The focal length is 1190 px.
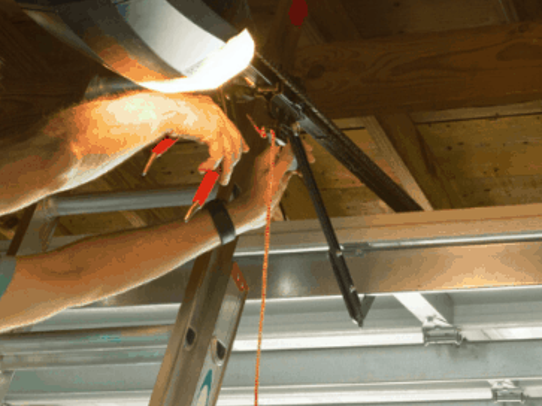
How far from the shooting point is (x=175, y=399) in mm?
2034

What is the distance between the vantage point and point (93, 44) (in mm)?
1638

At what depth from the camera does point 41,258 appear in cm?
197

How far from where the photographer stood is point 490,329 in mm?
3032

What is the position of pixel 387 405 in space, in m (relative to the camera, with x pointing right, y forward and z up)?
(0.36, 3.63, -0.62)

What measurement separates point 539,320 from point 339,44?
0.84 metres

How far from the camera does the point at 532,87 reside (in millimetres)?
2697

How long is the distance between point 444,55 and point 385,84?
152mm

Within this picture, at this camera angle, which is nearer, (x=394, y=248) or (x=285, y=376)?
(x=394, y=248)

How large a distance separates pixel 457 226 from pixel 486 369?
30.6 inches

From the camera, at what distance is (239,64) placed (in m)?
1.76

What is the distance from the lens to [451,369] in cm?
319

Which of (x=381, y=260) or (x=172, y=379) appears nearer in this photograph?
(x=172, y=379)

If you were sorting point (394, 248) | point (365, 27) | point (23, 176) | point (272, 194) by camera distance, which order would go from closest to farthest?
point (23, 176) < point (272, 194) < point (394, 248) < point (365, 27)

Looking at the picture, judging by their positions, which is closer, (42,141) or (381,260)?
(42,141)

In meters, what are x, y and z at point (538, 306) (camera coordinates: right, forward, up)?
(0.66, 2.90, -0.26)

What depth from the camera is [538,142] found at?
3.73m

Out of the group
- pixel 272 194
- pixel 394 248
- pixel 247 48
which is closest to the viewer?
pixel 247 48

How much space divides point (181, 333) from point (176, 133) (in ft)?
1.45

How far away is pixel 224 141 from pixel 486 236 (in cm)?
82

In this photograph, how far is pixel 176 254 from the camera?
6.55 ft

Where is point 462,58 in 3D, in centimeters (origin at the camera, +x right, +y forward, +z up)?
(45, 278, 34)

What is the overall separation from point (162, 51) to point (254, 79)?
16.8 inches
